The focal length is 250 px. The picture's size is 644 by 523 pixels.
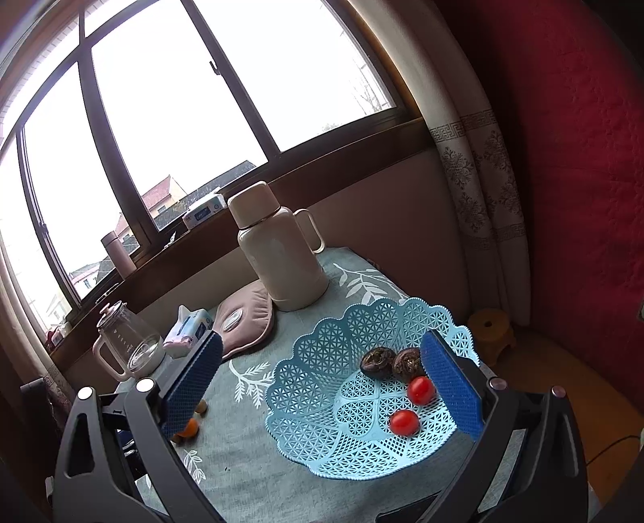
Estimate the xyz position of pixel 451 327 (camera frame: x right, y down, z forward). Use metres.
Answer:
(0.135, 0.065, 0.221)

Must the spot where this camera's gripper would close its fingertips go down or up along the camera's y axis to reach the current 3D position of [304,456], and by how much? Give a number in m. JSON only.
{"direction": "down", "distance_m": 0.133}

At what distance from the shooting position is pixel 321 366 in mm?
292

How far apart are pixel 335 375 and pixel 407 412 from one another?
0.116m

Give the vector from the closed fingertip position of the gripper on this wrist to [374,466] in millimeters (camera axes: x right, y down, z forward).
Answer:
(44, 129, 18)

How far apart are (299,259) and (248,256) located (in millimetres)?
99

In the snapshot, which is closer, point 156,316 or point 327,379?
point 327,379

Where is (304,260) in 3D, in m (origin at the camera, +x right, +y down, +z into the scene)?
(-0.029, -0.007, 0.465)

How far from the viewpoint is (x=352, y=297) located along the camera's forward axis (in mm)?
416

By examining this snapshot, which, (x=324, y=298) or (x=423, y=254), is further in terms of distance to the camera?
(x=423, y=254)

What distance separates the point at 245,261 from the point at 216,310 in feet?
0.546

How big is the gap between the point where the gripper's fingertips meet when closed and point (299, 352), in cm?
18.2

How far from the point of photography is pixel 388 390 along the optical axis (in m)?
0.238

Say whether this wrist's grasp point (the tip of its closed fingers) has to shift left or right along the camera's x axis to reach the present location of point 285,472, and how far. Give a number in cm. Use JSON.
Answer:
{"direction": "left", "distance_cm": 3.7}

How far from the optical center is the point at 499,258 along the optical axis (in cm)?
74.3

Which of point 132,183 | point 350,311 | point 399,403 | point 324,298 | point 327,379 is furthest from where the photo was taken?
point 132,183

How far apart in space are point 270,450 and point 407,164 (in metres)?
0.834

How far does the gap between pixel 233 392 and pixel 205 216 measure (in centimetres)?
49.3

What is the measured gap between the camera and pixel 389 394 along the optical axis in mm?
233

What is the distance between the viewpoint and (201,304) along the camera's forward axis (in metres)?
0.704

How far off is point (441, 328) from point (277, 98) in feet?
2.740

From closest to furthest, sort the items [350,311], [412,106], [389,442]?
1. [389,442]
2. [350,311]
3. [412,106]

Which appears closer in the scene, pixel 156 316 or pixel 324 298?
pixel 324 298

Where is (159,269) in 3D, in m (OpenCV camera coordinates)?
(-0.489, 0.016, 0.645)

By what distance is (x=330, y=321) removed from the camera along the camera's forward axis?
312 mm

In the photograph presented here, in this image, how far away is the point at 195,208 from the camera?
2.069ft

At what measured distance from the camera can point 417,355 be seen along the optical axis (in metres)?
0.229
